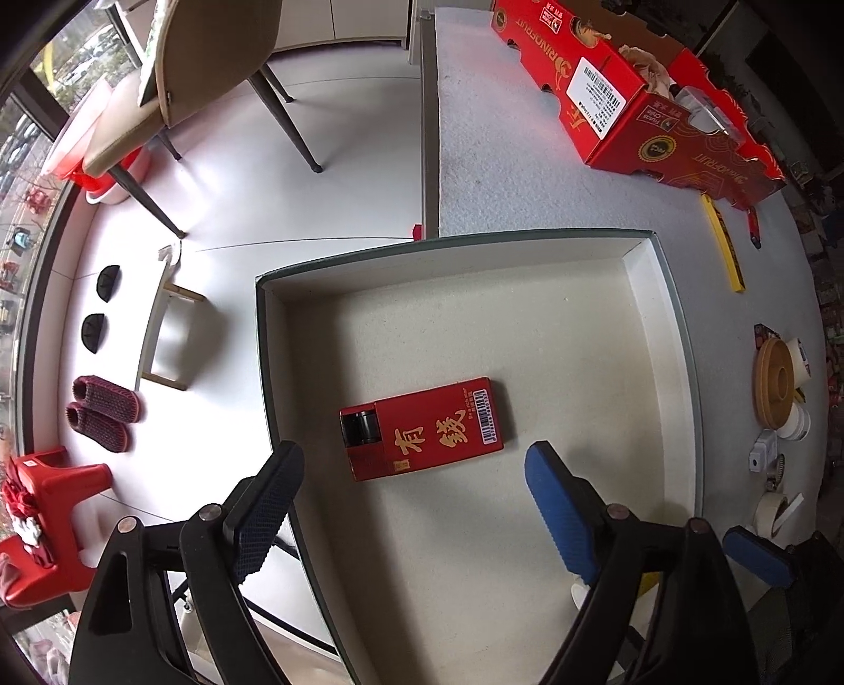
- Estimate the camera's range to the white tray.
- 0.136 m
- I'd like to know the width of the red box at pixel (447, 424).
- 0.033 m
- Let me know the depth of the red box at pixel (447, 424).
- 0.136 m
- How long is the red box at pixel (447, 424), as best you can tell?
- 0.067 m
